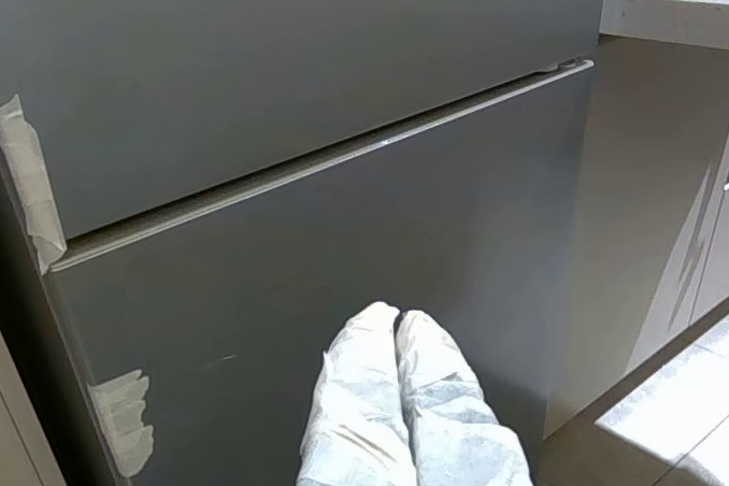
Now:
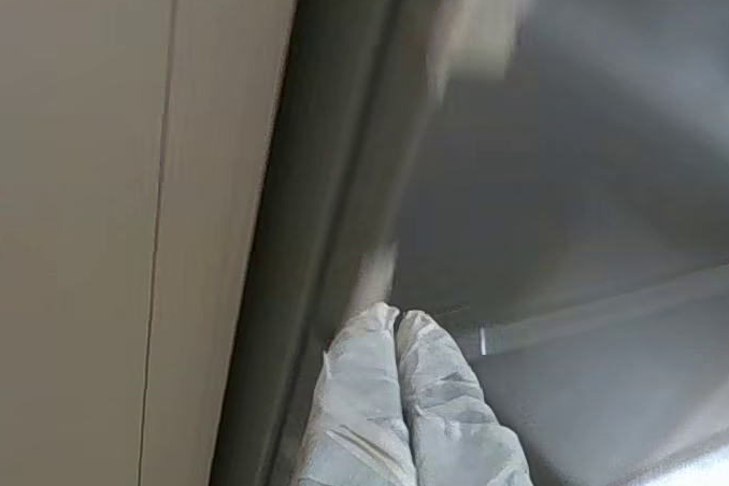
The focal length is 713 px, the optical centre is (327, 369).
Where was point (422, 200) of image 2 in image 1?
[4, 13]
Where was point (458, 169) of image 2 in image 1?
out of view
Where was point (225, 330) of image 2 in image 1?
out of view
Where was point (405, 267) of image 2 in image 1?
[42, 100]
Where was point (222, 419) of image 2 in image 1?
[25, 367]
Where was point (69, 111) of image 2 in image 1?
out of view
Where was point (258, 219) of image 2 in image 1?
out of view
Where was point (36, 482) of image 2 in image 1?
out of view
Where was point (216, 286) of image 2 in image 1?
out of view
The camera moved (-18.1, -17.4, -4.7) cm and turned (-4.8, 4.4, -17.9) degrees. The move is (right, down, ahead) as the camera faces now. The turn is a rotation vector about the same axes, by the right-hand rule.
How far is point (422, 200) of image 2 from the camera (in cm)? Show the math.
In image 1: (4, 13)
Lens distortion: small
Without the rotation = (4, 13) rotated by (4.8, -4.4, 17.9) degrees = (65, -178)
Disparity in y = -178 - 200 = -378 px
Pixels from centre = -178 - 369 = -547 px
Depth = (focal length * move down - pixels from centre * move ahead) / disparity = (713 * (-17.4) - (-547) * (-4.7)) / (-378) = (-12406.2 - 2570.9) / (-378) = -14977.1 / (-378) = 39.6 cm
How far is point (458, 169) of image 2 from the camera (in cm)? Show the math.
In image 1: out of view, so can't triangulate
Depth ~ 39.4 cm
